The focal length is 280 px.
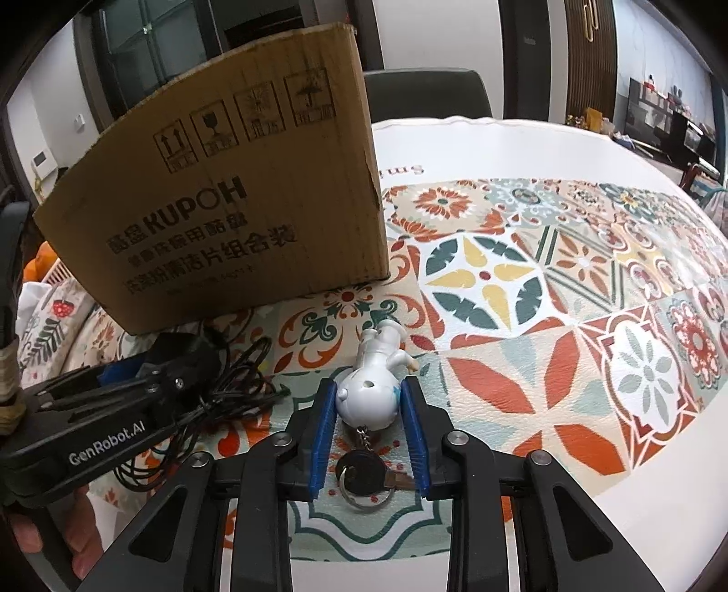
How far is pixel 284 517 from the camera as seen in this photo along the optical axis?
5.7 cm

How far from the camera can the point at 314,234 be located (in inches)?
5.59

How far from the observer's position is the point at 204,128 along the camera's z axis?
84mm

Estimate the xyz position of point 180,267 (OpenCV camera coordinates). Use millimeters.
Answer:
(-113, -28, 141)

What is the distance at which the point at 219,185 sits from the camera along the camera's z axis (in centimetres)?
10.8

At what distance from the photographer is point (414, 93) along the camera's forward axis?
1.717 feet

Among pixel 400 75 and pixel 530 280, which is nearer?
pixel 530 280

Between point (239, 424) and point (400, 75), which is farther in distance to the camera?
point (400, 75)

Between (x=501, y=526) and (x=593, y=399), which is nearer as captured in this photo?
(x=501, y=526)

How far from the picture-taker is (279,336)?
165 millimetres

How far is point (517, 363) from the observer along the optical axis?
0.132 metres

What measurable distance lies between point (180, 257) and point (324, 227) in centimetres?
8.8

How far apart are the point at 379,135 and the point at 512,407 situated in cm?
43.7

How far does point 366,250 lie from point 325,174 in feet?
0.174

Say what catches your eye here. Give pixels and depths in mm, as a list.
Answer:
- patterned tablecloth [523, 283]: 164 mm
- dark chair [428, 96]: 523 mm
- white figurine keychain [371, 387]: 109 mm

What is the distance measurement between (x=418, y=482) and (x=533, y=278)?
15.2cm

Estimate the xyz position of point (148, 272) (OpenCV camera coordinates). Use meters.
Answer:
(-0.140, -0.026, 0.137)

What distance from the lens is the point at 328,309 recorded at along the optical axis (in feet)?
0.568
